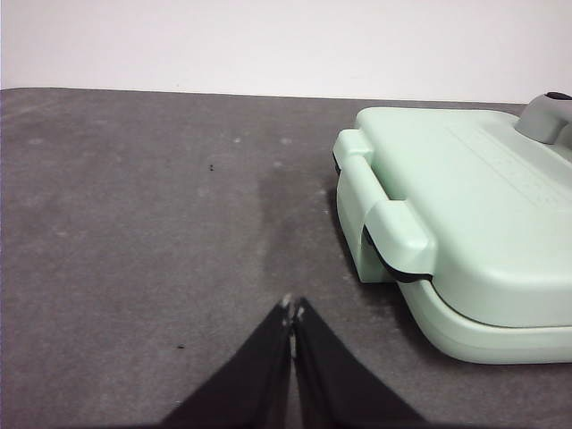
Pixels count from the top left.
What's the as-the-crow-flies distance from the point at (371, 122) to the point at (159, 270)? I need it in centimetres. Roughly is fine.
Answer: roughly 22 centimeters
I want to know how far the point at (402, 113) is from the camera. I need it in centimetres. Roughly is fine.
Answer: roughly 38 centimeters
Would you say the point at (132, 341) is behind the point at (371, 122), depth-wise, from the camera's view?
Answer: no
